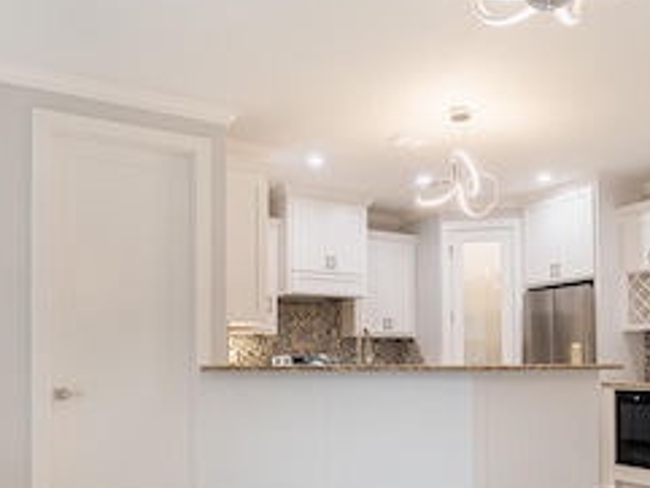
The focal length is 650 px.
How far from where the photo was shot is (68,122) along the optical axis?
3.89 m

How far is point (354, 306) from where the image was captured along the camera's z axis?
20.4 ft

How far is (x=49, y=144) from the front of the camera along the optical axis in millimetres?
3826

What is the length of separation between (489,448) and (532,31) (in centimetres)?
213

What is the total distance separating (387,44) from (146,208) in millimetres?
1719

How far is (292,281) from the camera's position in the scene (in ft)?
18.5

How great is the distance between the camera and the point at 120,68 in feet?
12.4

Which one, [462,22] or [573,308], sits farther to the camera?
[573,308]

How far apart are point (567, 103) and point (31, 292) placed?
326 centimetres

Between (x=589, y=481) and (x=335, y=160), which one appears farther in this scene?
(x=335, y=160)

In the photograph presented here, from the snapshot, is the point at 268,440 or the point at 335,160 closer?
the point at 268,440

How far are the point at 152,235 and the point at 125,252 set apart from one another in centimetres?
18

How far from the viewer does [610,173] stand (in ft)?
17.8

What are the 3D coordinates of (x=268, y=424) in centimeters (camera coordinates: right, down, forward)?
(-31, 108, 374)

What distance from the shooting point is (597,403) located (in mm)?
3652

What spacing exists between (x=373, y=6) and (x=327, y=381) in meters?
1.92

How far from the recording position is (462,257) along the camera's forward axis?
6358 mm

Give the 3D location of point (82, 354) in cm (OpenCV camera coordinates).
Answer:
(-134, 66, 379)

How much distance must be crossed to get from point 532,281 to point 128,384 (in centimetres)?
379

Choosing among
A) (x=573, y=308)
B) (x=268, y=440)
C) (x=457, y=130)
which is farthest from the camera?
(x=573, y=308)

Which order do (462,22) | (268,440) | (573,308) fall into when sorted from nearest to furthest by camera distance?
(462,22) → (268,440) → (573,308)

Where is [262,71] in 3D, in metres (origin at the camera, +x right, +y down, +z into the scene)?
(-0.29, -0.88, 3.74)

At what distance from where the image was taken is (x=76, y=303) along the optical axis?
3.83m
